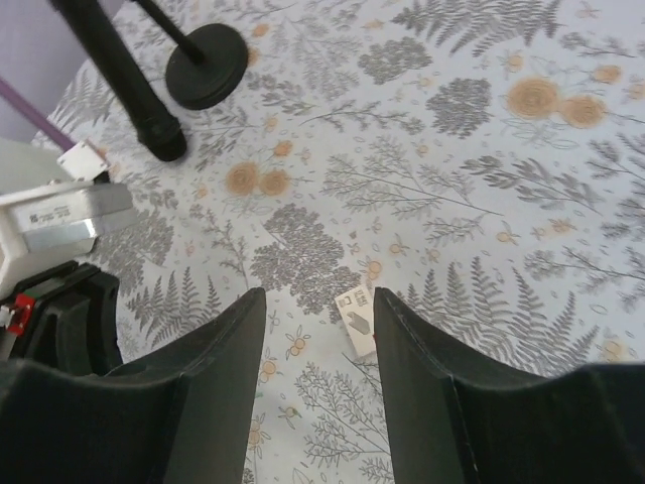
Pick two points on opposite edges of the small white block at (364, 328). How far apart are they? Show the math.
Real span ≈ 5.4 cm
Endpoints: (350, 291), (374, 353)
Span in the image = √((374 − 350)² + (353 − 291)²) = 66 px
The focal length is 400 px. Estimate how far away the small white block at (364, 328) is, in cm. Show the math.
Distance = focal length × real span ÷ span in the image = 400 × 5.4 ÷ 66 = 32.7 cm
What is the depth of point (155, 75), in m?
0.524
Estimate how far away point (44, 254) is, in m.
0.191
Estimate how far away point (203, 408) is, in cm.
7.3
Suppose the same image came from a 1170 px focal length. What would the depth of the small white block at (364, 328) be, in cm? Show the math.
Distance = focal length × real span ÷ span in the image = 1170 × 5.4 ÷ 66 = 95.7 cm
